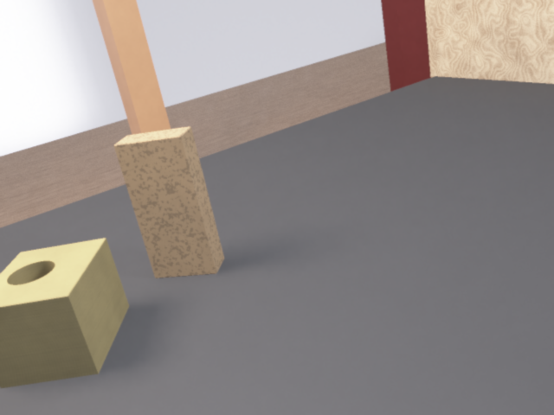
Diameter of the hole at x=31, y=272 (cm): 3.5
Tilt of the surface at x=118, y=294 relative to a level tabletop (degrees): 90
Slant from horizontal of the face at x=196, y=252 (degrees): 90
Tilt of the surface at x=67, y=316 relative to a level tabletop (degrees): 90
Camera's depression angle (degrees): 23
